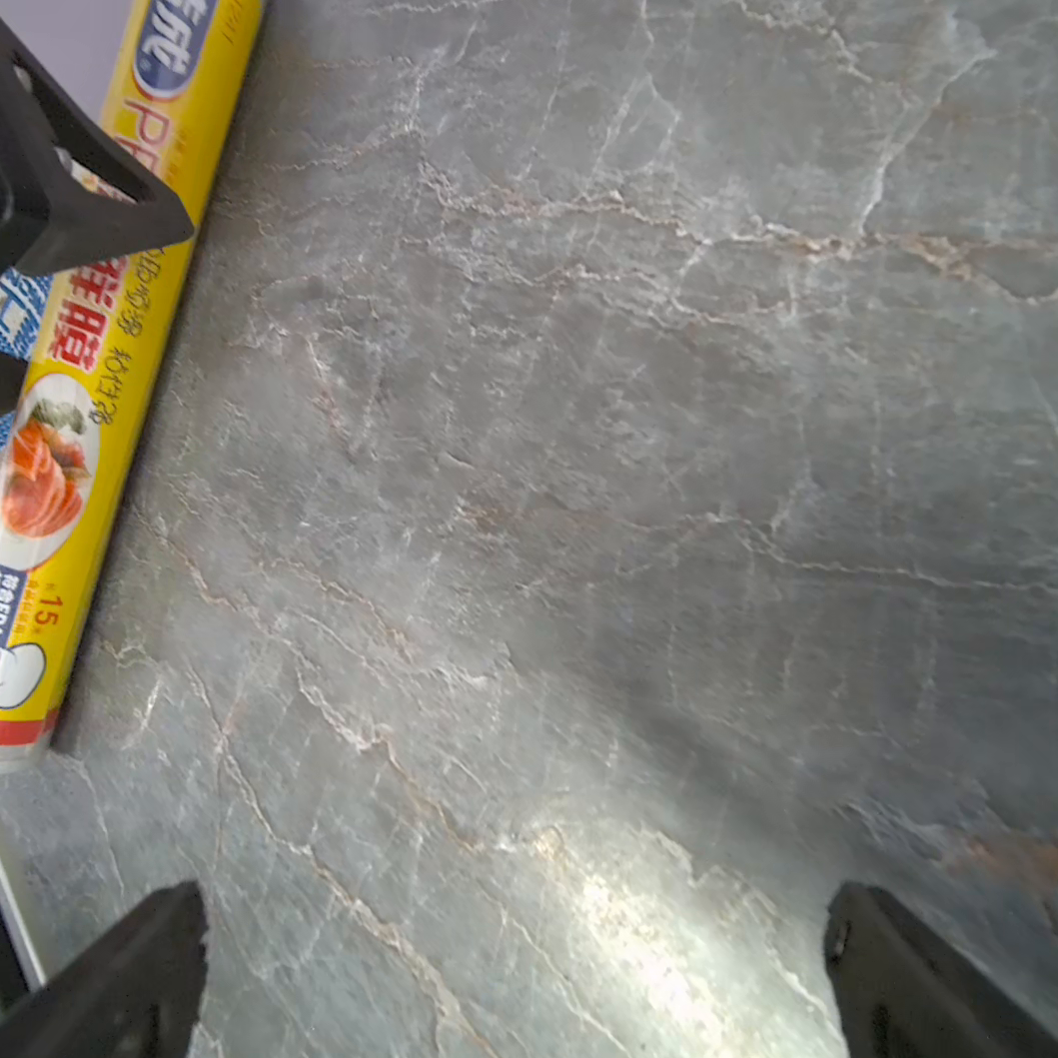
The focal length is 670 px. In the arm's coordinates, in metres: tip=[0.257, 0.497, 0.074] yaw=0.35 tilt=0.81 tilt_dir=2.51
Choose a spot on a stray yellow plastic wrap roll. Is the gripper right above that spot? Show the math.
Stray yellow plastic wrap roll: at (196, 11)
Going straight down, the gripper lands at: (649, 853)
Offset right in the image ≈ -0.149 m
Offset up in the image ≈ 0.253 m
Image right, in the arm's axes = (cos(yaw), sin(yaw)) = (cos(0.35), sin(0.35)) = (0.939, 0.343)
Image up, in the arm's axes = (-sin(yaw), cos(yaw)) = (-0.343, 0.939)
Move = offset right × image right + offset up × image up = -0.149 × (0.939, 0.343) + 0.253 × (-0.343, 0.939) = (-0.227, 0.186) m
Goal = tip + move = (0.257, 0.497) + (-0.227, 0.186) = (0.030, 0.683) m
Length of the move = √((-0.227)² + 0.186²) = 0.293 m
Lined up (within 0.02 m)? 0.293 ≥ 0.02, so no
